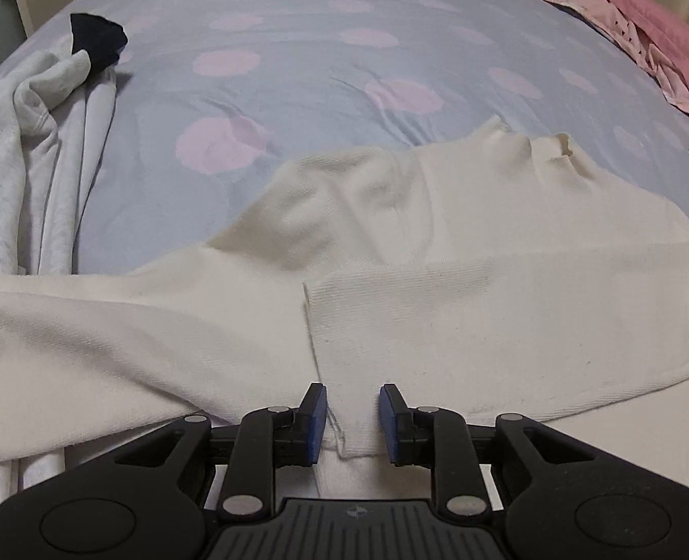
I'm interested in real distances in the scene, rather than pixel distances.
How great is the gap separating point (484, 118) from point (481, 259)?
0.649 feet

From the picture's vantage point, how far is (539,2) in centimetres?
77.3

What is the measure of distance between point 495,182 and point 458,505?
25.3 cm

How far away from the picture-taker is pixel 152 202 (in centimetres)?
23.4

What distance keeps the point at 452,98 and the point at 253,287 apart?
0.279m

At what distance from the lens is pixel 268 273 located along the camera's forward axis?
0.678 ft

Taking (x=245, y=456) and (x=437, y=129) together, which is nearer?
(x=245, y=456)

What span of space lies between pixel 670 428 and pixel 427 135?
29.6cm

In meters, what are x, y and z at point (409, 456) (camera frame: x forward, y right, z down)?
(0.097, 0.018, 0.049)

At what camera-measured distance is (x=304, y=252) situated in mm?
196

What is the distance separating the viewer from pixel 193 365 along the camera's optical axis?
0.164m

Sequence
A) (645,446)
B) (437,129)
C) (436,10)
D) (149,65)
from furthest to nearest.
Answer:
(436,10)
(149,65)
(437,129)
(645,446)

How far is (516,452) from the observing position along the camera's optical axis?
74 millimetres

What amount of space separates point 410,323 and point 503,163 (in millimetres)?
166

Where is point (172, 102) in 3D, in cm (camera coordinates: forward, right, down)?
(30.1, -15.8, -16.5)

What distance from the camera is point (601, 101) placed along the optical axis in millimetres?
432

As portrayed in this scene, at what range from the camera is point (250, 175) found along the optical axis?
0.832ft

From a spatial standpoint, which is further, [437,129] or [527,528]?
[437,129]

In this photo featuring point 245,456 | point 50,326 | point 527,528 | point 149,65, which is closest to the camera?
point 527,528

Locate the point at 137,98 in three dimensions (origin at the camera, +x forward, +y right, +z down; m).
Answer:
(0.306, -0.204, -0.181)

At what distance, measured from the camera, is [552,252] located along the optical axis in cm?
22.7

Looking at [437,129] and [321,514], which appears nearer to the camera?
[321,514]

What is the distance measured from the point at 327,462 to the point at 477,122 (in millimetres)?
312
